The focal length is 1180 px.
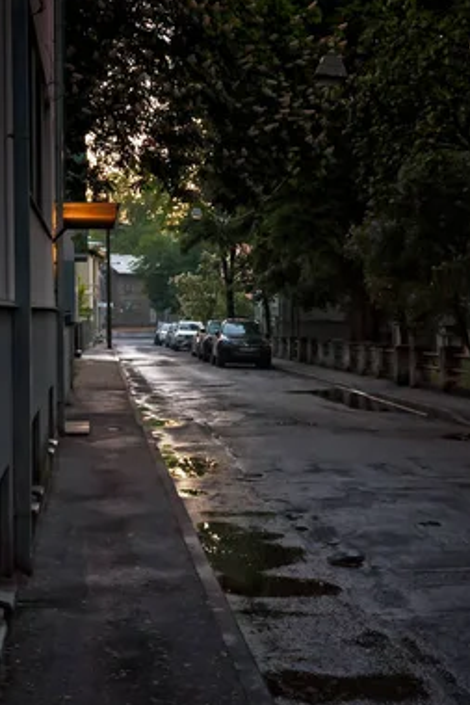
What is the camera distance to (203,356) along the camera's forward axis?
53150 millimetres

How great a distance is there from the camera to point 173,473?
14.3 meters

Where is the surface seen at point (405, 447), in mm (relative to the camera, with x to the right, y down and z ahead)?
(2506, 1390, 17236)

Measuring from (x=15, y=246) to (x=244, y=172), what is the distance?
11.8 meters

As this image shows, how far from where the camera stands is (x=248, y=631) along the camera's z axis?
23.0 ft

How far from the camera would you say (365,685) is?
599 cm

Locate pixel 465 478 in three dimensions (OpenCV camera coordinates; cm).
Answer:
(269, 148, 1373)

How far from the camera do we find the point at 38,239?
1194 cm

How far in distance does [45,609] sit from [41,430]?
4.95m

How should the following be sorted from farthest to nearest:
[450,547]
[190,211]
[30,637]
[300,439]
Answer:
1. [190,211]
2. [300,439]
3. [450,547]
4. [30,637]

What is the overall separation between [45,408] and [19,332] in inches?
219

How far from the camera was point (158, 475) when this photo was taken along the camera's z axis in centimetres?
1320

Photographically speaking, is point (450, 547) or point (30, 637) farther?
point (450, 547)

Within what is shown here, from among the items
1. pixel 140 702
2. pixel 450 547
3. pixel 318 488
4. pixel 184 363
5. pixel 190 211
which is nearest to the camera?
pixel 140 702

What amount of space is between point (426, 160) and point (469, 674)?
18.8 meters

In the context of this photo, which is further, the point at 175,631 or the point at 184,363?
the point at 184,363

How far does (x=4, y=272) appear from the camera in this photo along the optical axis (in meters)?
6.94

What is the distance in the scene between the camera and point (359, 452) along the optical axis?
1642 cm

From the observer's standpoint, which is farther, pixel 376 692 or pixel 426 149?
pixel 426 149

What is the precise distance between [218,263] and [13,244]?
59.5 metres

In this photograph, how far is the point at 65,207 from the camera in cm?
1724

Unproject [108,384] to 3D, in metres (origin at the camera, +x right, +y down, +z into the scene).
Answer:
(-3.39, 0.85, 31.62)

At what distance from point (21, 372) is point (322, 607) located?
2.45m
